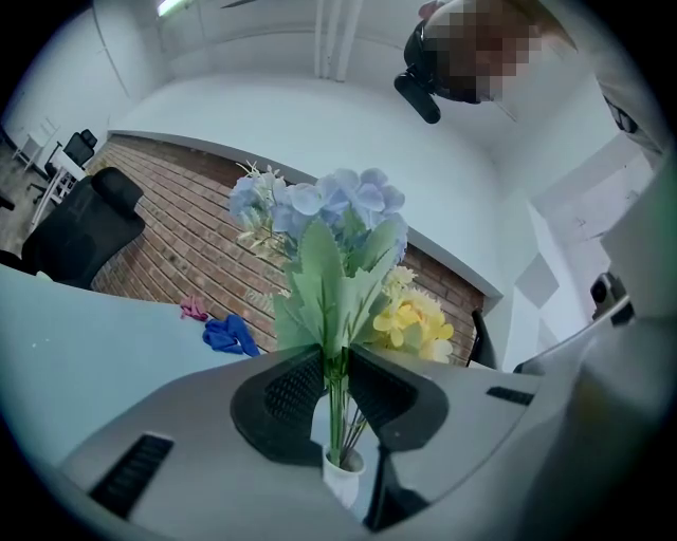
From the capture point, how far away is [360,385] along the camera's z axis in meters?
0.09

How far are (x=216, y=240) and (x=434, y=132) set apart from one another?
5.446 feet

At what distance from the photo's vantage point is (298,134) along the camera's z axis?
66.8cm

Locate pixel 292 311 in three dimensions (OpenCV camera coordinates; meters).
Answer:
(-0.031, 0.030, 0.105)

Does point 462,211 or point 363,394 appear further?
point 462,211

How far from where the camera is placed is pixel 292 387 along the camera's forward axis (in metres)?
0.07

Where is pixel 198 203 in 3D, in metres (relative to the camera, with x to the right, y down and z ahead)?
(-0.707, -0.327, 0.624)

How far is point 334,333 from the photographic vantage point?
0.10 metres

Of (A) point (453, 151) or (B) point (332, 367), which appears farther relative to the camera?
(A) point (453, 151)

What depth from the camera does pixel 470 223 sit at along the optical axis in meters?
0.69

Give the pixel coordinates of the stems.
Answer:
(336, 391)

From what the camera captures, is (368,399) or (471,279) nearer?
(368,399)

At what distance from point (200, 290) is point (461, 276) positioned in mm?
1189

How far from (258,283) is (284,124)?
0.87 meters

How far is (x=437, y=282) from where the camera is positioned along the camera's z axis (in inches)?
27.75

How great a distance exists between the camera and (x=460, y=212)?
69.5cm

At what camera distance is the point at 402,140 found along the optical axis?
0.80 m

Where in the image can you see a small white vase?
(342, 479)

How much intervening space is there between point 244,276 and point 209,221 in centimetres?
34.1
